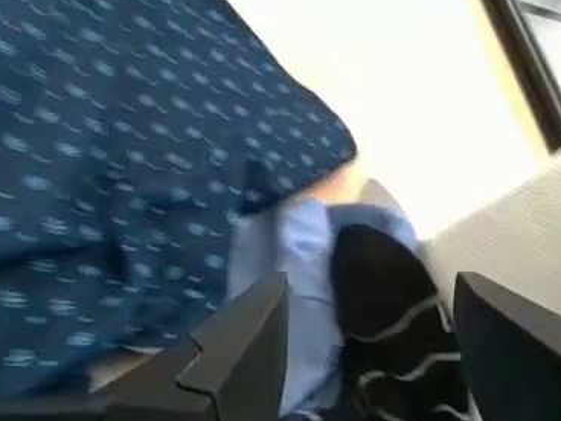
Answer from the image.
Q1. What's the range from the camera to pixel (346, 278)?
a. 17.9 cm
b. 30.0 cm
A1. a.

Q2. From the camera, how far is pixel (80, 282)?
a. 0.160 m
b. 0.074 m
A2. a.

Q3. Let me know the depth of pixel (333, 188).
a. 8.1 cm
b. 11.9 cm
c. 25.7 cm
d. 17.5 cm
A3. c.

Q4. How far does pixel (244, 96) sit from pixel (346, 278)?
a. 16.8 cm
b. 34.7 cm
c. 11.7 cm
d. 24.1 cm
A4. c.

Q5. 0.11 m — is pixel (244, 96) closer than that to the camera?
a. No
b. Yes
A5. a.

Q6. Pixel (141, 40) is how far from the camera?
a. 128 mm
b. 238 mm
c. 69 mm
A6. b.

